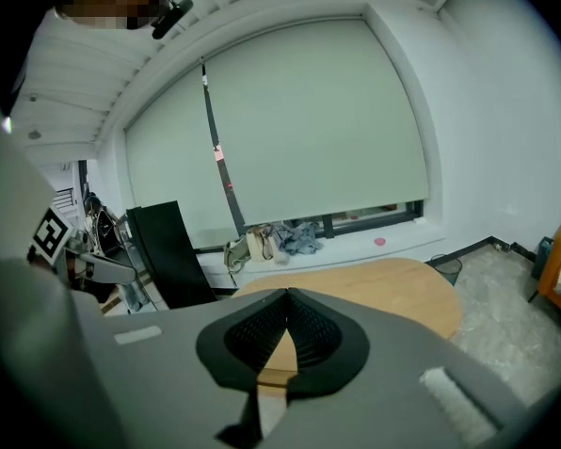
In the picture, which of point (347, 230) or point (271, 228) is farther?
point (347, 230)

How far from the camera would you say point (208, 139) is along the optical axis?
117.9 cm

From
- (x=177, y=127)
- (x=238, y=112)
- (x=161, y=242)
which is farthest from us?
(x=177, y=127)

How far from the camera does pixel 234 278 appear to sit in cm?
121.3

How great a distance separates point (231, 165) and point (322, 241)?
42.25 inches

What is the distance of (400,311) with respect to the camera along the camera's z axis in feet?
1.171

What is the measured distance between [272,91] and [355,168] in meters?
0.948

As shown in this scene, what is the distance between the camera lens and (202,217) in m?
1.419

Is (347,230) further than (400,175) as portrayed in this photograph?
Yes

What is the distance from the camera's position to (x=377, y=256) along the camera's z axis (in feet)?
2.938

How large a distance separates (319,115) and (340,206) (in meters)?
0.745

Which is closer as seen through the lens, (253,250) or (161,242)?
(161,242)

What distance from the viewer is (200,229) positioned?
1.471 metres

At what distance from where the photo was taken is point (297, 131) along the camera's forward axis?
3.293ft

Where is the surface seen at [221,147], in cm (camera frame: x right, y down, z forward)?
(-56.1, -72.5, 120.7)

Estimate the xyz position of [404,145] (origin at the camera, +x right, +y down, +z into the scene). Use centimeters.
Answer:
(95.6, -61.5, 80.3)

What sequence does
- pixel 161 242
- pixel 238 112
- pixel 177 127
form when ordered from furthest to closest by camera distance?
pixel 177 127 → pixel 238 112 → pixel 161 242

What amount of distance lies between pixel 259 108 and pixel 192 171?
2.946 ft

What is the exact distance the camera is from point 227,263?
118.1cm

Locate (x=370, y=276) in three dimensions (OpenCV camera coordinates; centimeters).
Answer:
(41.4, 24.2, 57.4)

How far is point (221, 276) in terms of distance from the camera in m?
1.274

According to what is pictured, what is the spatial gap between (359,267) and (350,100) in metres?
1.207

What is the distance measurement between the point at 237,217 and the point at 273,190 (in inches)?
17.94
